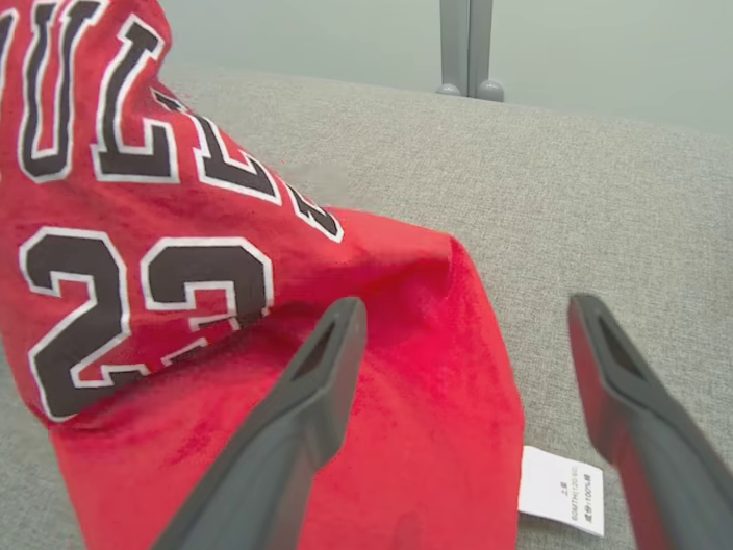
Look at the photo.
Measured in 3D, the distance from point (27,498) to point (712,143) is 42.8 centimeters.
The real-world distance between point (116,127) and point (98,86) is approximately 1.5 centimeters.
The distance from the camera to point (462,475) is 17.6 centimeters.
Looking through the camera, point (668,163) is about 31.9 centimeters away.
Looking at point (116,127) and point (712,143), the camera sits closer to point (116,127).
